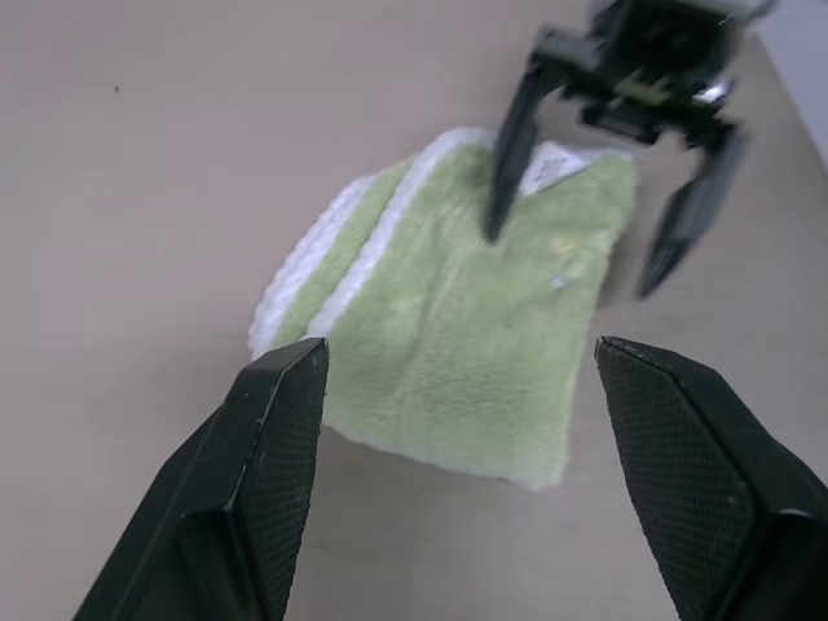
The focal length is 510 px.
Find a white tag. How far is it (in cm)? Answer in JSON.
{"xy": [556, 162], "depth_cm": 22.6}
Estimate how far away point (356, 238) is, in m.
0.226
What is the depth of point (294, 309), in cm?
21.1
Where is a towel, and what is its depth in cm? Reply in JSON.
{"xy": [456, 333], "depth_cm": 19.5}
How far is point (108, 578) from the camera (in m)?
0.054
